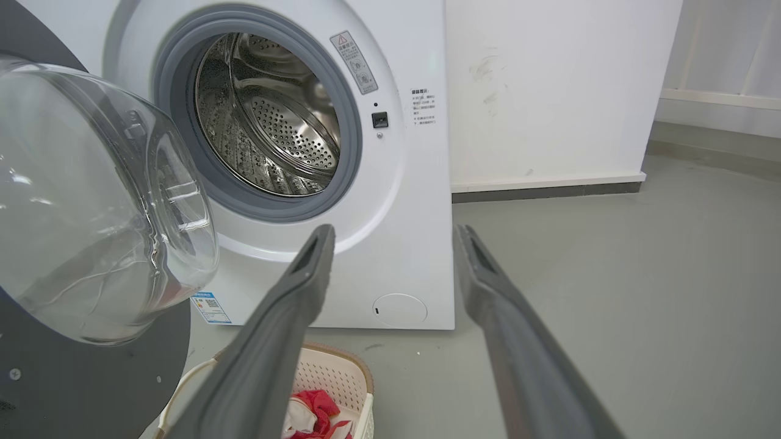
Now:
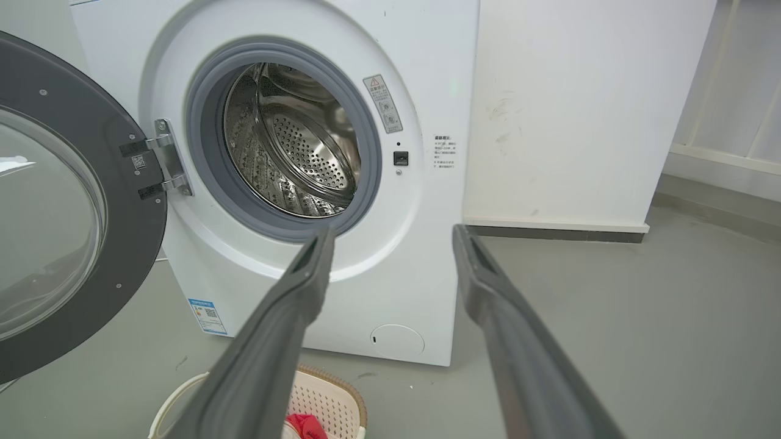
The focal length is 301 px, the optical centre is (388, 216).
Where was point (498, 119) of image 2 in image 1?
[483, 79]
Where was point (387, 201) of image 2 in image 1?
[372, 168]
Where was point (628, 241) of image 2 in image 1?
[625, 191]
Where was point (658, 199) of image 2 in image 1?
[652, 147]
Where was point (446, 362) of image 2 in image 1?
[451, 326]
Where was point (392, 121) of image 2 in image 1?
[366, 80]
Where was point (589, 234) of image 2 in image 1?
[585, 189]
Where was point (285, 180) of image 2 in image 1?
[272, 165]
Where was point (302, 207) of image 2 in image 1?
[291, 189]
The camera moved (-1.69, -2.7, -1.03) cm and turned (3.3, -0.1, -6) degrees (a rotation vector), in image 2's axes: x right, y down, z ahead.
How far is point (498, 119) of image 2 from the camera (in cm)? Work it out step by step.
Match in image 1: (483, 79)
Lens distortion: small
Corrected for the turn = (483, 79) rotated by (-3.3, 0.1, 6) degrees = (494, 110)
Parallax in y = 110 - 119 = -9 px, too small to triangulate
Estimated depth ≈ 93.9 cm
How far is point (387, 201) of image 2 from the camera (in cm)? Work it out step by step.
Match in image 1: (372, 168)
Lens distortion: small
Corrected for the turn = (372, 168) rotated by (-3.3, 0.1, 6) degrees = (377, 184)
Parallax in y = 184 - 201 = -17 px
Pixels from centre = 184 - 216 = -32 px
Depth = (focal length × move down - pixels from centre × move ahead) / parallax = (301 × (-2.7) - (-32) × (-1.03)) / (-17) = (-812.7 - 32.96) / (-17) = -845.66 / (-17) = 49.7 cm
